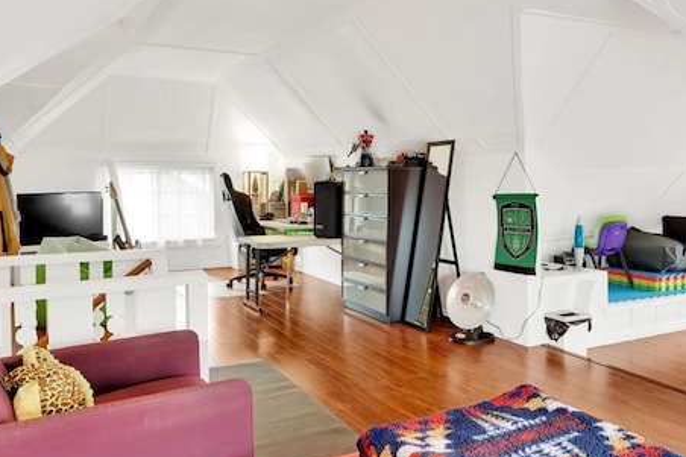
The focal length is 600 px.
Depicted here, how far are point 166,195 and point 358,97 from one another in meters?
4.09

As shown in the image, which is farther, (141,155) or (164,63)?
(141,155)

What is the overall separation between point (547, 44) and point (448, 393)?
2.46m

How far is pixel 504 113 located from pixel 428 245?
1.55 meters

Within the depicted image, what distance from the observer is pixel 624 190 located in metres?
5.61

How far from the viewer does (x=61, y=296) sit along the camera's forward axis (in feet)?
9.32

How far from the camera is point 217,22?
17.4ft

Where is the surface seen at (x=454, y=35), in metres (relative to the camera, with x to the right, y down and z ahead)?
(0.82, -1.40, 4.30)

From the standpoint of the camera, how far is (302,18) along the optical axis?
17.2ft

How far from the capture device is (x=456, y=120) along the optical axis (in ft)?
17.1

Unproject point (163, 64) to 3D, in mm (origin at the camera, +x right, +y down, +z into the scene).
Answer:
(-2106, -1932, 7157)

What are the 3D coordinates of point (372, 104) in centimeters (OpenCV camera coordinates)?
(31, -127, 610)

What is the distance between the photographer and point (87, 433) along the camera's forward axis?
5.96 ft

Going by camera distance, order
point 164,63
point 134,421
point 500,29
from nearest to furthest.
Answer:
point 134,421 → point 500,29 → point 164,63

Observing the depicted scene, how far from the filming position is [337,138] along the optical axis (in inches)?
290

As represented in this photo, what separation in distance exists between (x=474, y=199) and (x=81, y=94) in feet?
15.5

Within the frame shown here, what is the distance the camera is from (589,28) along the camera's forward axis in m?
4.07

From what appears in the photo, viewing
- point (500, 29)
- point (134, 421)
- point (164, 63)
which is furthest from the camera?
point (164, 63)

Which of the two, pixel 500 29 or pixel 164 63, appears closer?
pixel 500 29

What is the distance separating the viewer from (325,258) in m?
8.28

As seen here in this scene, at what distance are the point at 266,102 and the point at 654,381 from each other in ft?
19.0

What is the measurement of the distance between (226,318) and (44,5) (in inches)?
167
